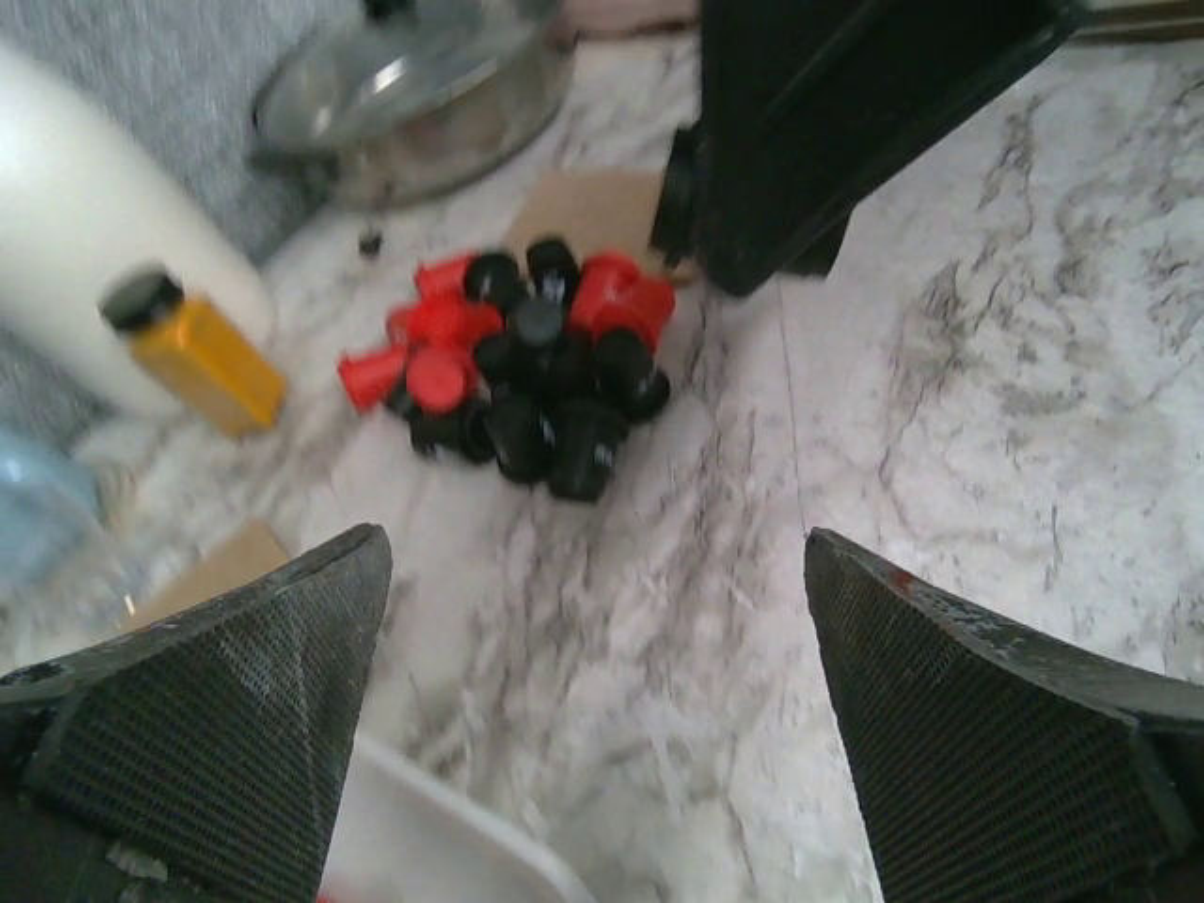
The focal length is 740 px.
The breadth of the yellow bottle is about 0.050 m.
